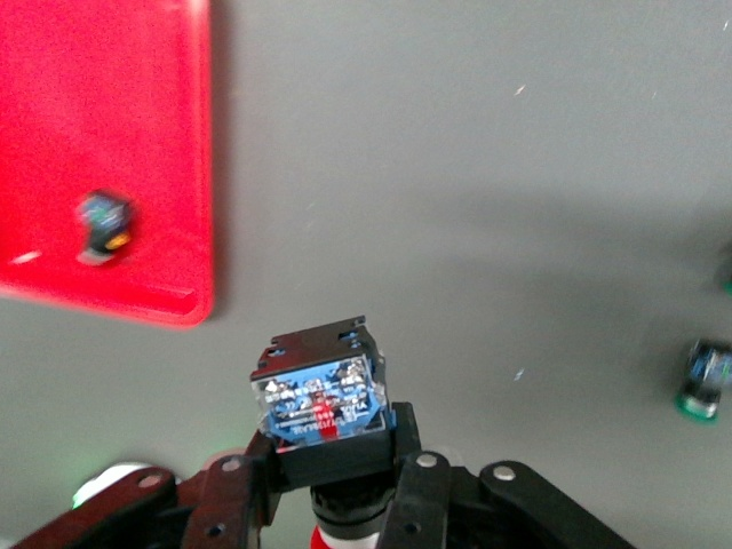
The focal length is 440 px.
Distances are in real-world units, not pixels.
Q: How far would I have to move to get from pixel <159, 524> to pixel <165, 277> in a straight line?
A: 15.8 inches.
Q: Pixel <41, 514> or pixel <251, 125>: which one is nearer the camera?
A: Pixel <251, 125>.
Q: If you stretched a string from pixel <41, 514> straight to pixel <413, 207>, how long would it be?
A: 29.2 inches.
Q: How far is pixel <165, 277> from me, looking through this camera?
A: 18.3 inches.
Q: Find the depth of pixel <159, 524>.
A: 4.1 inches.
Q: How much distance separates the camera from pixel <251, 432>?
A: 21.6 inches.
